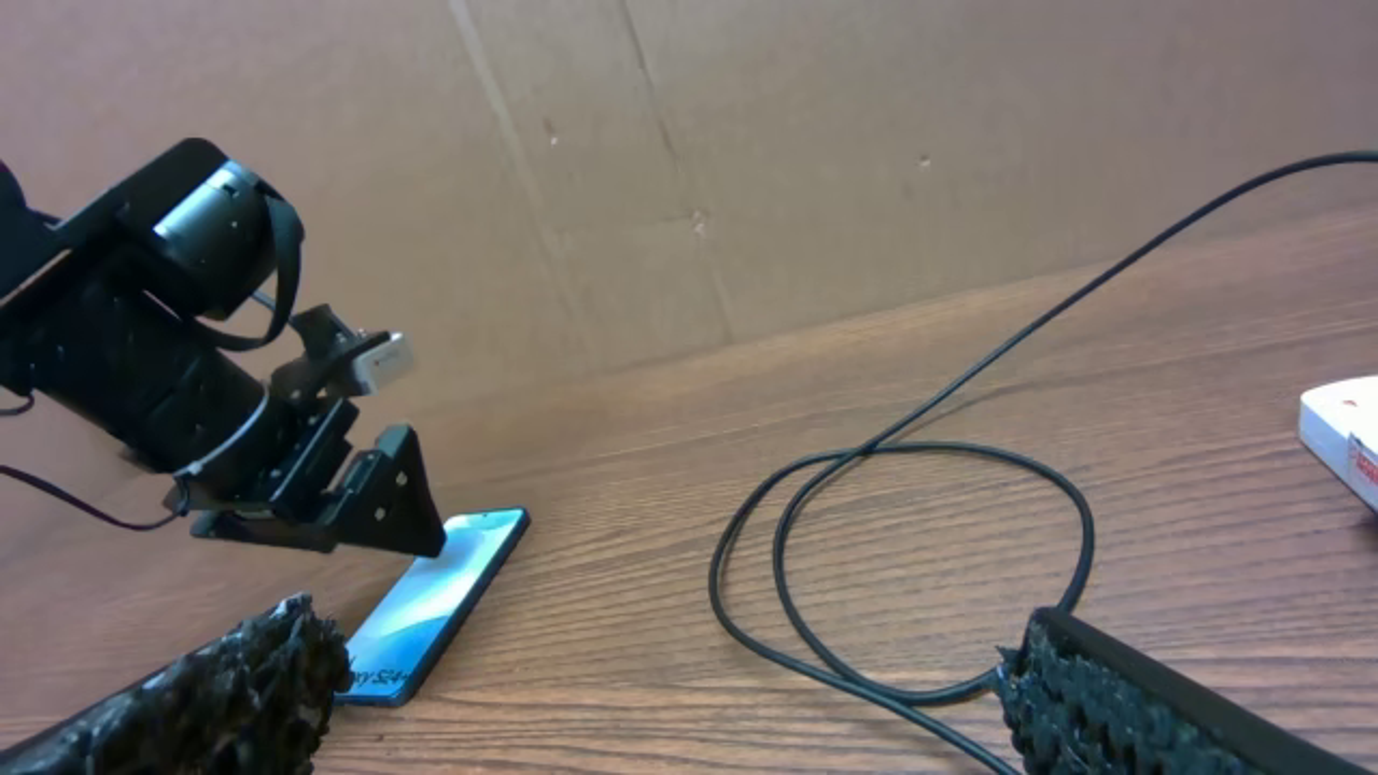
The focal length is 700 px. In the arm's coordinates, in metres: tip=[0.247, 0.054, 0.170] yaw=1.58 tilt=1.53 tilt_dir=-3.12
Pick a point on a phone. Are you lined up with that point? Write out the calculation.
Phone: pixel (403, 636)
Going straight down, the gripper lands: below the picture
Offset right in the picture ≈ -0.238 m
Offset up in the picture ≈ 0.231 m
Picture right, in the arm's axes = (cos(yaw), sin(yaw)) = (cos(1.58), sin(1.58)) = (-0.009, 1.000)
Picture up, in the arm's axes = (-sin(yaw), cos(yaw)) = (-1.000, -0.009)
Move = offset right × picture right + offset up × picture up = -0.238 × (-0.009, 1.000) + 0.231 × (-1.000, -0.009) = (-0.229, -0.240) m
Target = tip + move = (0.247, 0.054) + (-0.229, -0.240) = (0.018, -0.186) m
Length of the move = √((-0.229)² + (-0.240)²) = 0.332 m
Lined up (within 0.02 m)? 0.332 ≥ 0.02, so no
